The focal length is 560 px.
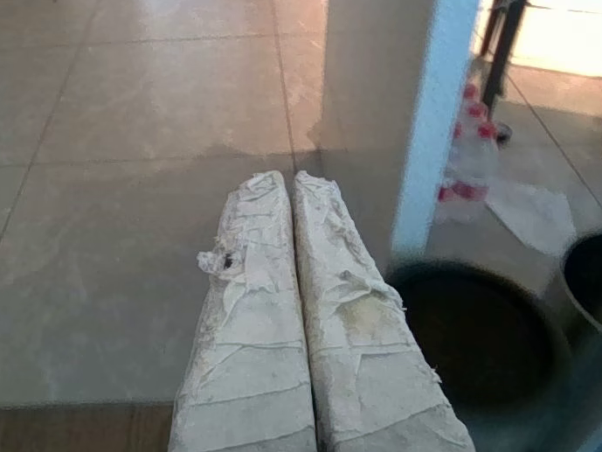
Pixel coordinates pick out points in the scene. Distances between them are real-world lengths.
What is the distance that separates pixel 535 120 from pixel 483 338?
0.959m

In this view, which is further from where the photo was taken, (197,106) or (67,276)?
(197,106)

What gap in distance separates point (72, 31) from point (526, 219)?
1.465m

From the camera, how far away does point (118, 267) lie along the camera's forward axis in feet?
3.405

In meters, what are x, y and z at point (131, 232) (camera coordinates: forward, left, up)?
(1.106, 0.343, -0.012)

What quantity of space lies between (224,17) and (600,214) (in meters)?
1.263

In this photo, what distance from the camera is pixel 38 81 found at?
1.526 meters

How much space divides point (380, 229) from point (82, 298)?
1.864ft

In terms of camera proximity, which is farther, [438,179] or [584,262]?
[584,262]

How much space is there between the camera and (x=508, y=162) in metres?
1.313

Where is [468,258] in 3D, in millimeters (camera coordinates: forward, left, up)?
(1096, -309, -60)

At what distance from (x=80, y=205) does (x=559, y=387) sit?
37.43 inches

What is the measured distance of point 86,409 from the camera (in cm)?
82.8

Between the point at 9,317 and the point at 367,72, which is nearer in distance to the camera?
the point at 367,72

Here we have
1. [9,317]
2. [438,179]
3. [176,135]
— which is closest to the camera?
[438,179]

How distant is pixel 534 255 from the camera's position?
110.8cm

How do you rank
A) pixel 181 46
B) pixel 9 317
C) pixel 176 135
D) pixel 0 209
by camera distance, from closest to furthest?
1. pixel 9 317
2. pixel 0 209
3. pixel 176 135
4. pixel 181 46

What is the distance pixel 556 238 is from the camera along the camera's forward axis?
3.749 feet

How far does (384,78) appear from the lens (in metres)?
0.670

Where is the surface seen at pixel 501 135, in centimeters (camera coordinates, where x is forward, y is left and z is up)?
(136.9, -46.1, 21.2)

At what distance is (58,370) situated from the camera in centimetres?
87.4

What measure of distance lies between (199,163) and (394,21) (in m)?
0.745

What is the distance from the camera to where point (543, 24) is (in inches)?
71.88
